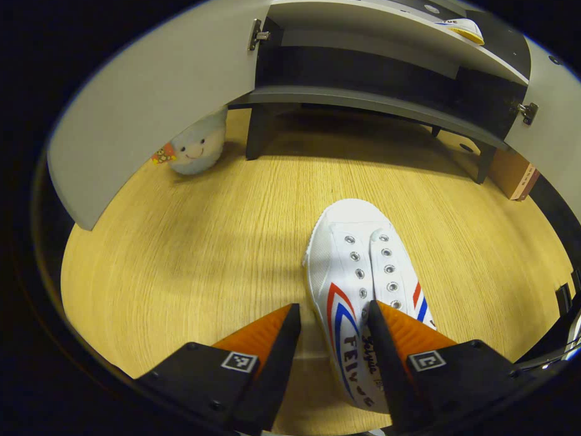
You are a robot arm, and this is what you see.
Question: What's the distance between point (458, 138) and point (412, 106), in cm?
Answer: About 45.3 cm.

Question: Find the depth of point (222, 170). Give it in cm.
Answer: I'd say 28.2 cm.

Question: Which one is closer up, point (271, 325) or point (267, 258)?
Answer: Pretty sure it's point (271, 325).

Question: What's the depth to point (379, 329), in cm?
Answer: I'd estimate 9.3 cm.

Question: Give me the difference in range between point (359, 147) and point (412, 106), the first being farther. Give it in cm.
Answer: Point (359, 147) is 12.6 cm farther back.

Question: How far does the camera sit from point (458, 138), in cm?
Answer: Maybe 42.9 cm.

